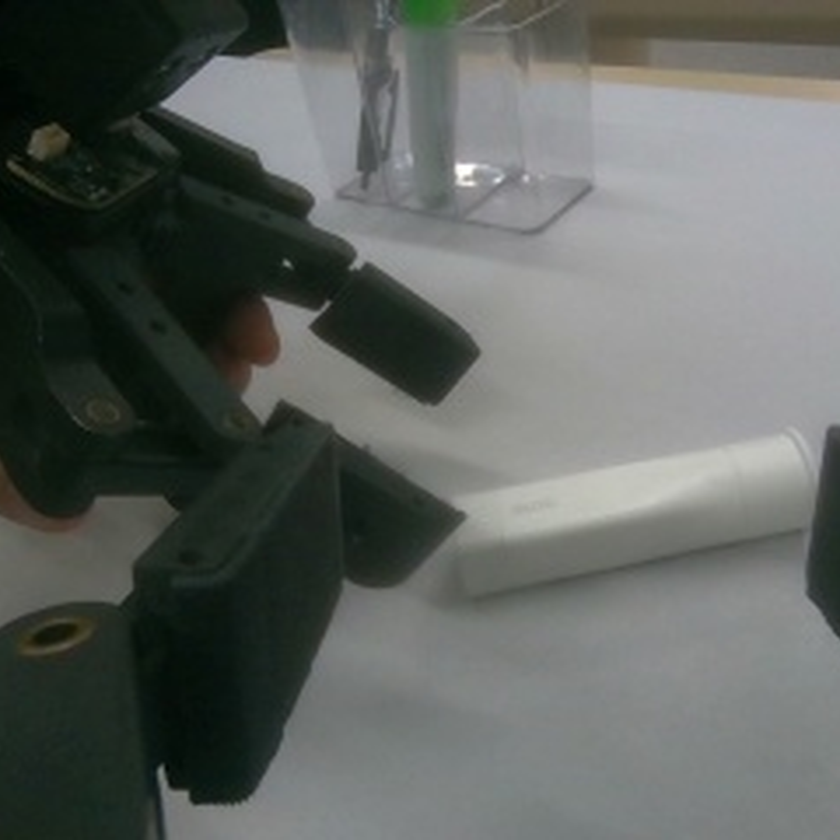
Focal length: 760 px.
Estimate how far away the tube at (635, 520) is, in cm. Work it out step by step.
True size ~ 2.4 cm
Edges: (623, 463), (643, 559)
Size in pixels = sqrt((643 - 623)**2 + (559 - 463)**2) = 98 px
Distance from the camera = focal length * true size / size in pixels = 760 * 2.4 / 98 = 18.6 cm
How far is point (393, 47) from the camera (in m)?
0.314
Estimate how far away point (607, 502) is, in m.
0.185
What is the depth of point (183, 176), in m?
0.179
